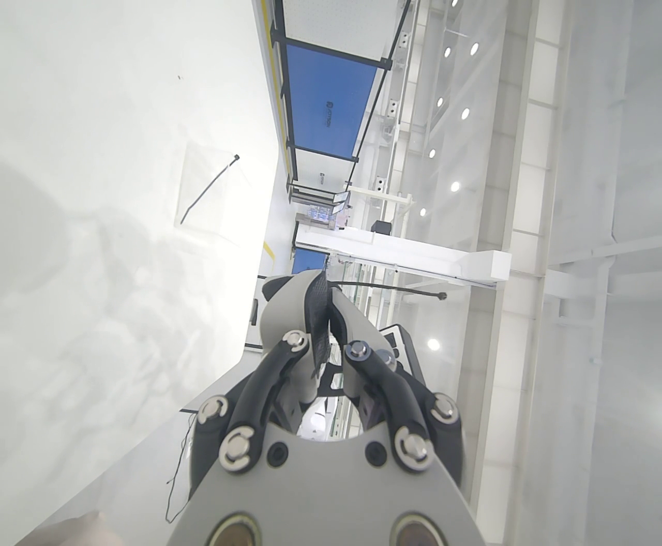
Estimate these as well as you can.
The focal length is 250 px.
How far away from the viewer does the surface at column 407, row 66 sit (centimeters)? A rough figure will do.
Roughly 443cm from the viewpoint.
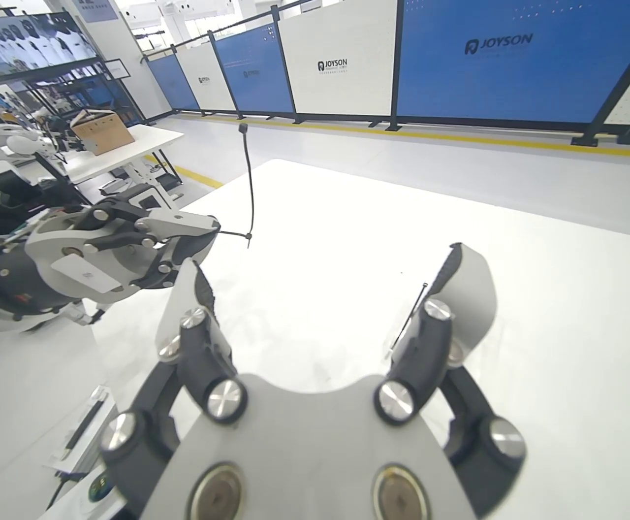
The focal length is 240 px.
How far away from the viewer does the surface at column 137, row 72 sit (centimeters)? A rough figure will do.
Roughly 415cm from the viewpoint.
